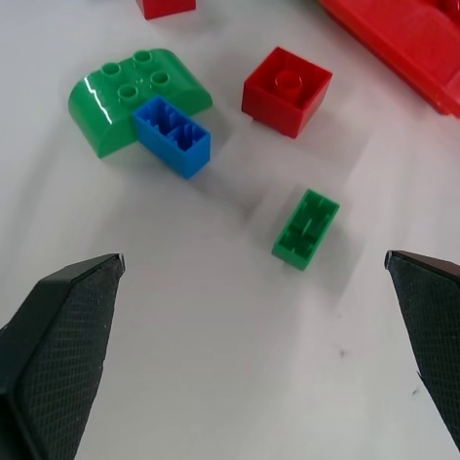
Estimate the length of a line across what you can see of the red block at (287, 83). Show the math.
Physical size ≈ 3.5 cm
Opposite edges: (267, 124), (300, 59)
Size in pixels = √((300 − 267)² + (124 − 59)²) = 73 px
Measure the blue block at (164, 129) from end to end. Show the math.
Physical size ≈ 3.7 cm
Opposite edges: (139, 108), (205, 163)
Size in pixels = √((205 − 139)² + (163 − 108)²) = 86 px
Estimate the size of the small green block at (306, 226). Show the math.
Physical size ≈ 3.2 cm
Opposite edges: (287, 262), (323, 196)
Size in pixels = √((323 − 287)² + (262 − 196)²) = 75 px
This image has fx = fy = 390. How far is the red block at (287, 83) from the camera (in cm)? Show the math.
Depth = focal length × physical size / size in pixels = 390 × 3.5 / 73 = 18.7 cm
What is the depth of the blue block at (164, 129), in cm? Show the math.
Depth = focal length × physical size / size in pixels = 390 × 3.7 / 86 = 16.8 cm
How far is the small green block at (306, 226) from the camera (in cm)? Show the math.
Depth = focal length × physical size / size in pixels = 390 × 3.2 / 75 = 16.6 cm
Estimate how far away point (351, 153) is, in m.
0.195
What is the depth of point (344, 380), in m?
0.149
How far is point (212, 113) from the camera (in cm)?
19.8
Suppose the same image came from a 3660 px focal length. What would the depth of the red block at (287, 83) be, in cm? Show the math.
Depth = focal length × physical size / size in pixels = 3660 × 3.5 / 73 = 175.5 cm
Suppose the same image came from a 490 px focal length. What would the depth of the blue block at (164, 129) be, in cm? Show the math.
Depth = focal length × physical size / size in pixels = 490 × 3.7 / 86 = 21.1 cm
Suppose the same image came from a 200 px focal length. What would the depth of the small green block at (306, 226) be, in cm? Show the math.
Depth = focal length × physical size / size in pixels = 200 × 3.2 / 75 = 8.5 cm
